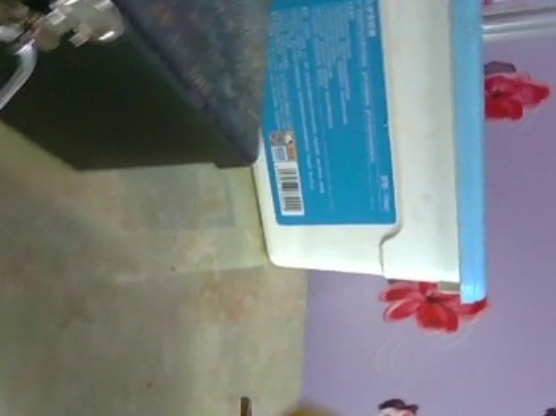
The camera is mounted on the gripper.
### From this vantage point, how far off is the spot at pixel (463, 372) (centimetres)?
About 69.7 cm.

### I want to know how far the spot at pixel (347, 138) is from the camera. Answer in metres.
Roughly 0.484 m.

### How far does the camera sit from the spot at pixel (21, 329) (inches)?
9.6 in, roughly.

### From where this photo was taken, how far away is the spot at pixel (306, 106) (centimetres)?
About 48.3 cm from the camera.

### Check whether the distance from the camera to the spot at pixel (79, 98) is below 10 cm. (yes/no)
no

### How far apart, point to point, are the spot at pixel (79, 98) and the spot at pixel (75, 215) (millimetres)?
Just about 88 mm.

